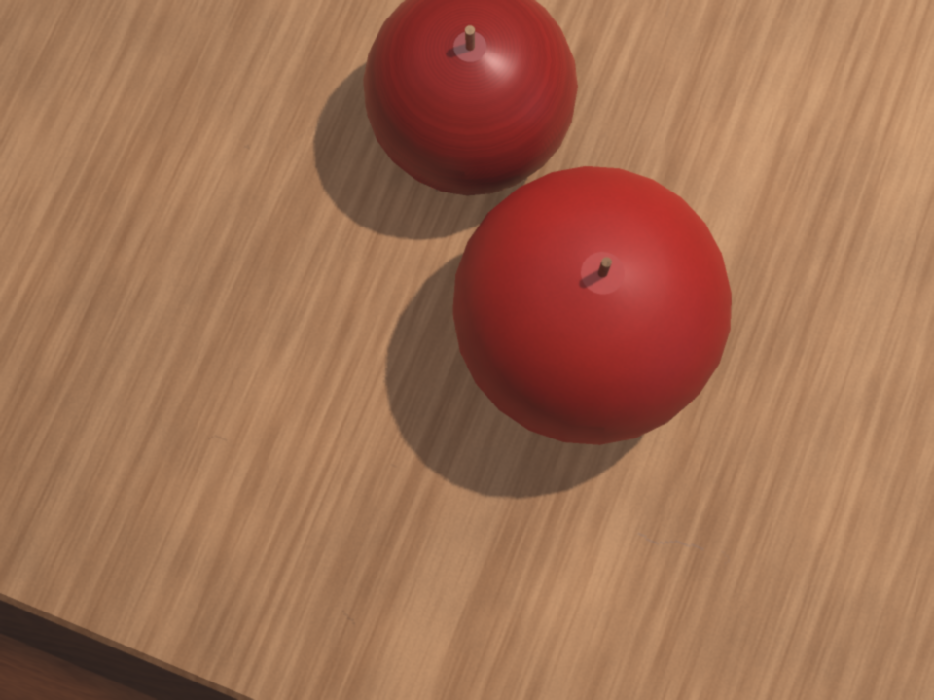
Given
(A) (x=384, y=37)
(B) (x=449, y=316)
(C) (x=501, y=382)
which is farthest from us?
(B) (x=449, y=316)

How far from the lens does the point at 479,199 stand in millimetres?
409

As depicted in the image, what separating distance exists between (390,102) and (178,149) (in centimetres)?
8.3

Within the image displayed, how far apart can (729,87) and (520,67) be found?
88mm

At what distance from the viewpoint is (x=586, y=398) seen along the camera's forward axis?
13.28 inches

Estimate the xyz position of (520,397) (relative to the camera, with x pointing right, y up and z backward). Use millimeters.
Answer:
(14, -12, -345)

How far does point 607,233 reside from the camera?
33.5 centimetres

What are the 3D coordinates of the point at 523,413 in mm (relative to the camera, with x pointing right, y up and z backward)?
(15, -17, -351)

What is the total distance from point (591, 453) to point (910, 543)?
0.10 m

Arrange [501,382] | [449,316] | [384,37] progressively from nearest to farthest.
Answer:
[501,382], [384,37], [449,316]

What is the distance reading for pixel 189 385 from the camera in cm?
39.7

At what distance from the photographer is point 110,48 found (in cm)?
41.9

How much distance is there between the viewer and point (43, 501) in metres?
0.39

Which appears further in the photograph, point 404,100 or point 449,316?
point 449,316

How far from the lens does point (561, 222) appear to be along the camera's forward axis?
13.27 inches

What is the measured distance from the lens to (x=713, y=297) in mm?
342

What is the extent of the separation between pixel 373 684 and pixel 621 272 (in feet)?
0.46

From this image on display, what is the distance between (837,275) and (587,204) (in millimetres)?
104

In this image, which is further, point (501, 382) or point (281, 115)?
point (281, 115)

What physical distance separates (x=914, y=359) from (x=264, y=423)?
19.4 centimetres

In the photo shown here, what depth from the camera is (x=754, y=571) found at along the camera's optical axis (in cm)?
38.5

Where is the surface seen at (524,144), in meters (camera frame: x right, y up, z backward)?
(0.016, 0.057, -0.367)
